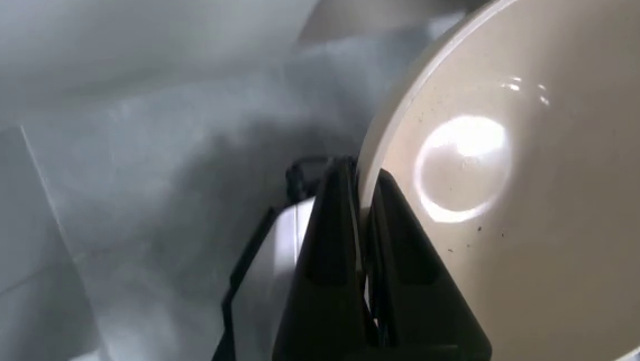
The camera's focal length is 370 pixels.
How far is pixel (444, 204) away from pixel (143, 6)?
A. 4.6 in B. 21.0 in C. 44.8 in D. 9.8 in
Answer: D
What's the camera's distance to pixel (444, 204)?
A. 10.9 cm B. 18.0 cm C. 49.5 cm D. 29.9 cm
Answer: B
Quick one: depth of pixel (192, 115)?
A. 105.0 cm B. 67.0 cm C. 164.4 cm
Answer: B
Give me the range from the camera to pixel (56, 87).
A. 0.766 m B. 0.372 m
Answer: B
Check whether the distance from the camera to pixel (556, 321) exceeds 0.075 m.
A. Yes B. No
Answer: A
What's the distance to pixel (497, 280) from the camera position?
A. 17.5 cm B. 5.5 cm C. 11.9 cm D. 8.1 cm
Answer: A
